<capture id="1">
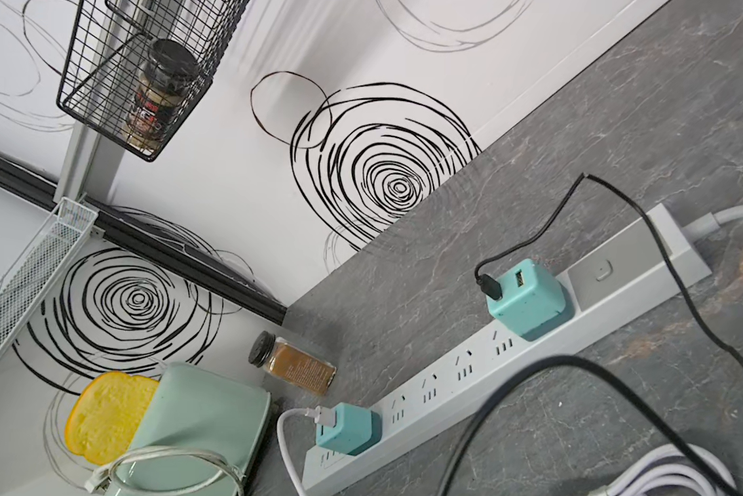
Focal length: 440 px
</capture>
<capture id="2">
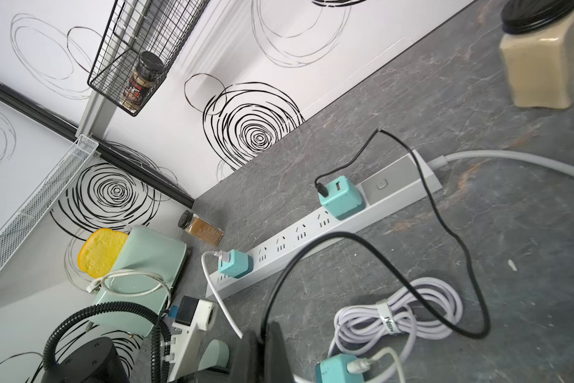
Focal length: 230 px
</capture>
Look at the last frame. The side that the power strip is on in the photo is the right.
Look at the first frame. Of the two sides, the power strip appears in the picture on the right.
